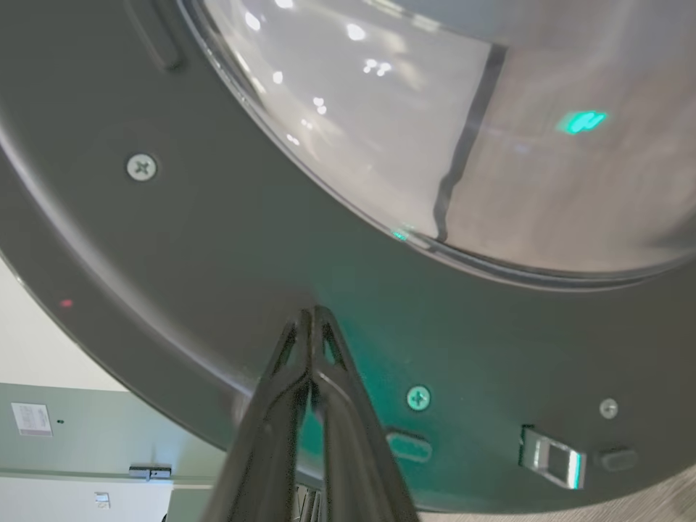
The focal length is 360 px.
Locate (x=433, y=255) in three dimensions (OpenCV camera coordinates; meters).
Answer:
(0.032, -0.002, 0.138)

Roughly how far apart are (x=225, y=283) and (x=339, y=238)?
4.3 centimetres

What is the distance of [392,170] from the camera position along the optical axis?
130 mm

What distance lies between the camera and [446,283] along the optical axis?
0.14 m

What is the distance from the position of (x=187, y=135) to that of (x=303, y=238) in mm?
52

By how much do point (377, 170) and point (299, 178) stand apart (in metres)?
0.03

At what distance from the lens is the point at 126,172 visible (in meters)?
0.11

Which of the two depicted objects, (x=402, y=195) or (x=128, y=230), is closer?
(x=128, y=230)

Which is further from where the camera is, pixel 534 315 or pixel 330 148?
pixel 534 315

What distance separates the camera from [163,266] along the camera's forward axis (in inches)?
4.39

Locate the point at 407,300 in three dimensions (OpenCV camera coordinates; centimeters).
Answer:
(2.2, 1.5, 13.4)

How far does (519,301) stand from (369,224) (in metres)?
0.07

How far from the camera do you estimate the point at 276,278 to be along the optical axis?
0.396 feet

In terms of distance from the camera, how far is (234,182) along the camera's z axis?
0.12 meters

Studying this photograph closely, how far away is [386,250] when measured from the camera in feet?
0.43

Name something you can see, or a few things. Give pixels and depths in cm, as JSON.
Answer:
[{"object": "washing machine door", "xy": [172, 276], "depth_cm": 11.2}]

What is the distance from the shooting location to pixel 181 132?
11.2 centimetres
